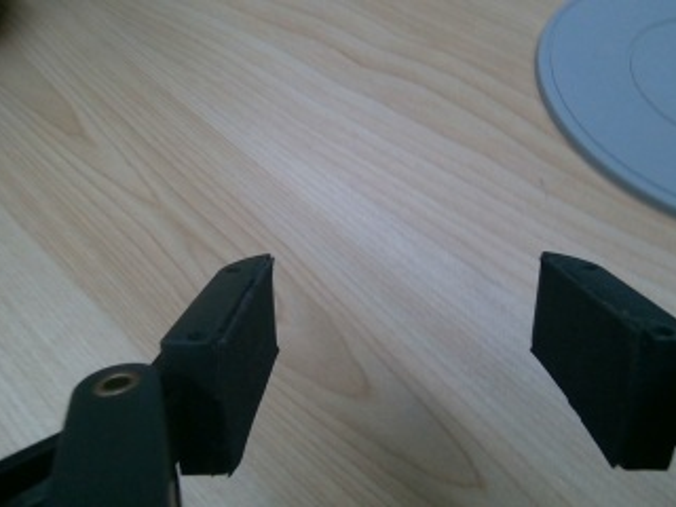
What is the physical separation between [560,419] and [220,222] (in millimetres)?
133

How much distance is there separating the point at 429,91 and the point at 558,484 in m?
0.159

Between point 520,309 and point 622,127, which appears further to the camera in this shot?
point 622,127

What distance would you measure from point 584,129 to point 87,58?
0.228 m

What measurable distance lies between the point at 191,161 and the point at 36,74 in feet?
0.319

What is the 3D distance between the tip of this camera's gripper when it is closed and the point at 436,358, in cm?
4.6

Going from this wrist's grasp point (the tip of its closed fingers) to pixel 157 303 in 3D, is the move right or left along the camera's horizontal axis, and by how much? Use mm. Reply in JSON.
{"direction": "left", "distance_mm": 77}

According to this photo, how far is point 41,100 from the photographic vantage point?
0.212m

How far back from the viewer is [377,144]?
0.619 feet

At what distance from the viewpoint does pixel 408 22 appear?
0.742ft

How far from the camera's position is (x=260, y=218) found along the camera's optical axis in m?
0.174

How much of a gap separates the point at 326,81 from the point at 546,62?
0.100 metres

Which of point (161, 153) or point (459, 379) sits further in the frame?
point (161, 153)

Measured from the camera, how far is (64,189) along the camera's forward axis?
7.35 inches

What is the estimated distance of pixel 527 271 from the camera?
157 mm

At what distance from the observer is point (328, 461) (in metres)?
0.133

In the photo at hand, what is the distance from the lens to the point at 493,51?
0.212 metres

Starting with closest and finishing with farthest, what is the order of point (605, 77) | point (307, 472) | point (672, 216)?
1. point (307, 472)
2. point (672, 216)
3. point (605, 77)

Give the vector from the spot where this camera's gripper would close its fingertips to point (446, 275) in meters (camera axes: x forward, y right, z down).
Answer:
(0.047, 0.022, 0.001)

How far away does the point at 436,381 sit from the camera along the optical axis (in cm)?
14.2

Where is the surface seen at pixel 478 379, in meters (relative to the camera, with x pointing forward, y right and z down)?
(0.141, 0.044, 0.039)

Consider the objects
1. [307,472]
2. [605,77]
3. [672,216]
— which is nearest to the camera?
[307,472]

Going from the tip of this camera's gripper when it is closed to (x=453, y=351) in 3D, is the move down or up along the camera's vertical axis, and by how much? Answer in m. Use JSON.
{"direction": "down", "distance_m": 0.025}

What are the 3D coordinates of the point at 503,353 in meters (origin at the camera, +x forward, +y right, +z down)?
(0.144, 0.053, 0.032)

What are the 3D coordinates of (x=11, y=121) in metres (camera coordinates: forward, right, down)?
(0.207, -0.141, -0.057)

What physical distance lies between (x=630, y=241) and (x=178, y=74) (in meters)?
0.204
